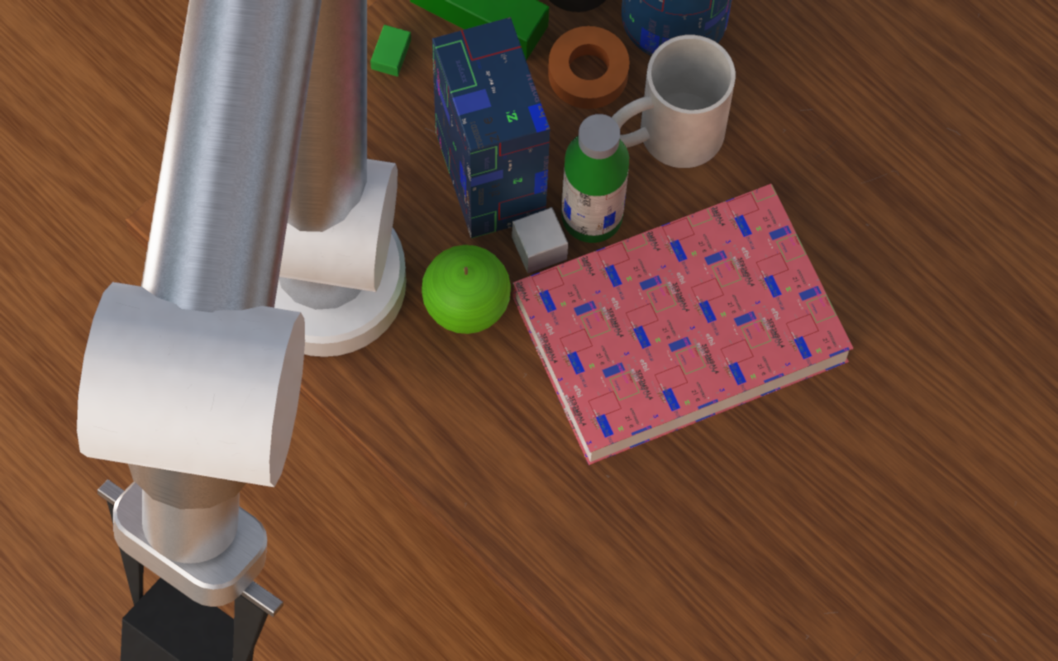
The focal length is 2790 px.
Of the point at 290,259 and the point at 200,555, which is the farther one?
the point at 290,259

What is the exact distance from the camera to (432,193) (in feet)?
7.109

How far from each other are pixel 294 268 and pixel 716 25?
408 mm

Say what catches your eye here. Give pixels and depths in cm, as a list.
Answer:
- mug [683, 102]: 219.5 cm

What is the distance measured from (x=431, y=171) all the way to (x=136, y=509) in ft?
2.078

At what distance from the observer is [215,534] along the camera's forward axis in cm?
156.5

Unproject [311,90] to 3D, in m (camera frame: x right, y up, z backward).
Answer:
(-0.144, 0.159, -1.841)

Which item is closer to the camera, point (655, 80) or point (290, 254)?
point (290, 254)

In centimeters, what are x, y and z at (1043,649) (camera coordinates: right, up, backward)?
(37.6, -23.3, -204.0)

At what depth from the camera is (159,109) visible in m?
3.229

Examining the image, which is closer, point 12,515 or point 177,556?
point 177,556

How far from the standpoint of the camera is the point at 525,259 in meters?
2.130

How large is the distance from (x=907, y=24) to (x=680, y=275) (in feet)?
0.983

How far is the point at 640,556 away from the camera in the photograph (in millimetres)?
2061

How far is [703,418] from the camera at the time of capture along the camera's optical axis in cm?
210.1

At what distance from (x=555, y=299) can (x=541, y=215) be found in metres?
0.069

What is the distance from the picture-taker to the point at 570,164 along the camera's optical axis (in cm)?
205.8

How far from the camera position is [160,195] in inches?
58.67
